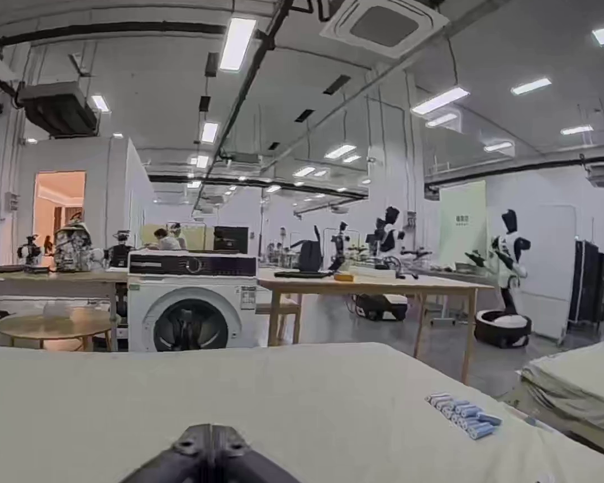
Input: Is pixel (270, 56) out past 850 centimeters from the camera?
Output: No
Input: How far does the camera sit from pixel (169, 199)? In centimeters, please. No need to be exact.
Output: Around 826 centimeters.
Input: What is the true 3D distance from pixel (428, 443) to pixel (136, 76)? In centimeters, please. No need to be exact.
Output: 869 centimeters or so.
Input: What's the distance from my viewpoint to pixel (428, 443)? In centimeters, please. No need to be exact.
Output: The depth is 49 centimeters.
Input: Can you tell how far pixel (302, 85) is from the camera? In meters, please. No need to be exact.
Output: Roughly 8.02 meters.
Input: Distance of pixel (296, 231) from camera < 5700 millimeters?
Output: No
